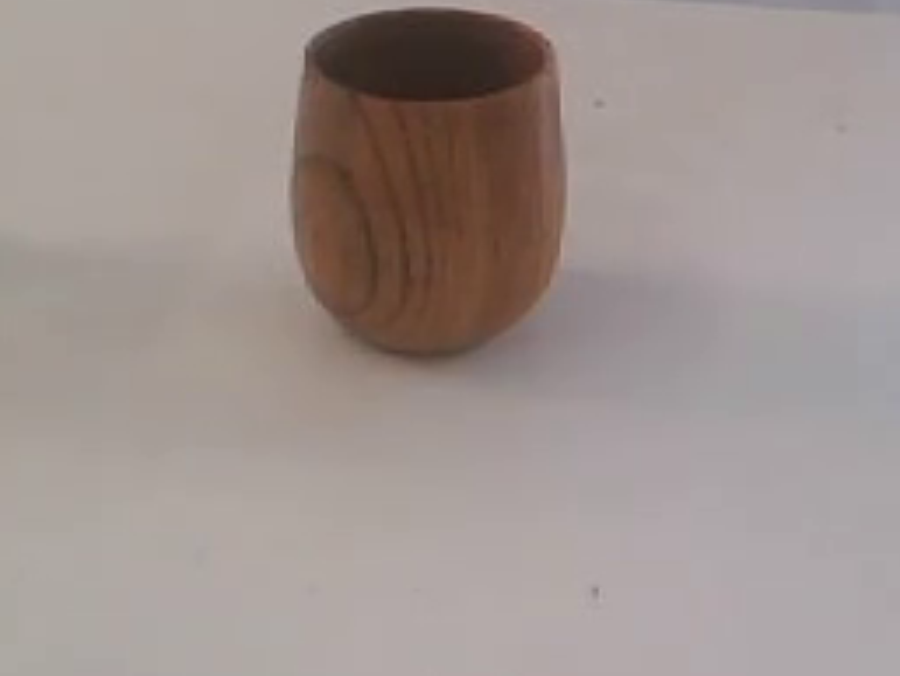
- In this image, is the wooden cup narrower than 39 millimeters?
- no
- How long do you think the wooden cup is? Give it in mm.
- I'd guess 107 millimeters.
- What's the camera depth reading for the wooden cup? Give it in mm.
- I'd estimate 465 millimeters.
